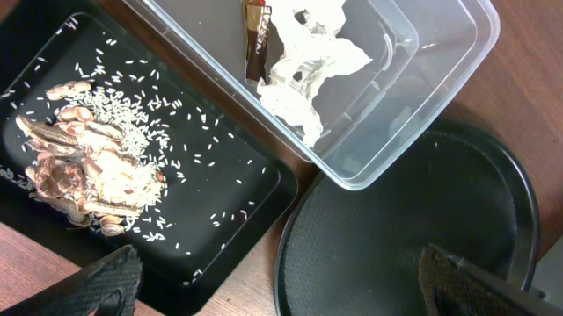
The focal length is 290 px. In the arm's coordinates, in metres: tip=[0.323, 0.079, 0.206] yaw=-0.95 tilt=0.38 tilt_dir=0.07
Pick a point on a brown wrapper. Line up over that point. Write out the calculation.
Brown wrapper: pixel (255, 25)
Spot straight below the gripper: (240, 164)
Error right in the picture ≈ 0.012 m
Error up in the picture ≈ 0.130 m
Picture right, in the arm's axes = (cos(yaw), sin(yaw)) = (cos(-0.95), sin(-0.95)) = (0.582, -0.813)
Picture up, in the arm's axes = (-sin(yaw), cos(yaw)) = (0.813, 0.582)
Move = error right × picture right + error up × picture up = 0.012 × (0.582, -0.813) + 0.130 × (0.813, 0.582) = (0.113, 0.066) m
New position = tip + move = (0.323, 0.079) + (0.113, 0.066) = (0.436, 0.145) m
Distance to move = √(0.113² + 0.066²) = 0.131 m
Already lined up (within 0.02 m)? 0.131 ≥ 0.02, so no
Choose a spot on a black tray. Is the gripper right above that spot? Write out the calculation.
Black tray: pixel (212, 194)
Spot straight below the gripper: (240, 164)
Error right in the picture ≈ -0.029 m
Error up in the picture ≈ -0.032 m
Picture right, in the arm's axes = (cos(yaw), sin(yaw)) = (cos(-0.95), sin(-0.95)) = (0.582, -0.813)
Picture up, in the arm's axes = (-sin(yaw), cos(yaw)) = (0.813, 0.582)
Move = error right × picture right + error up × picture up = -0.029 × (0.582, -0.813) + (-0.032) × (0.813, 0.582) = (-0.043, 0.005) m
New position = tip + move = (0.323, 0.079) + (-0.043, 0.005) = (0.280, 0.084) m
Distance to move = √((-0.043)² + 0.005²) = 0.043 m
Lined up (within 0.02 m)? 0.043 ≥ 0.02, so no
